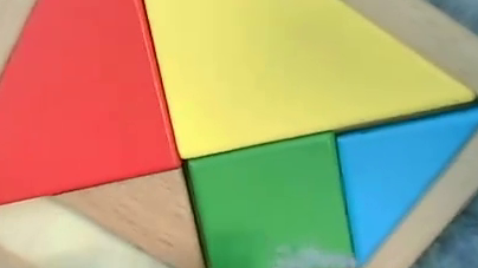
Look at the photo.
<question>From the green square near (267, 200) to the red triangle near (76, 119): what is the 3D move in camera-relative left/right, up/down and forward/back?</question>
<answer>48 mm to the left, then 20 mm up, then 0 mm forward.</answer>
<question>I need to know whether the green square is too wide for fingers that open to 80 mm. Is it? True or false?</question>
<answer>False.</answer>
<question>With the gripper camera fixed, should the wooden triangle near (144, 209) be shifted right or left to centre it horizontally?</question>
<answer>Right.</answer>
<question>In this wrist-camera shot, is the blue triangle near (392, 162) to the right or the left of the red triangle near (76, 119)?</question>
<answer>Right.</answer>
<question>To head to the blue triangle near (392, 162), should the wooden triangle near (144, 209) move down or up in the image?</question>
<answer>Up.</answer>
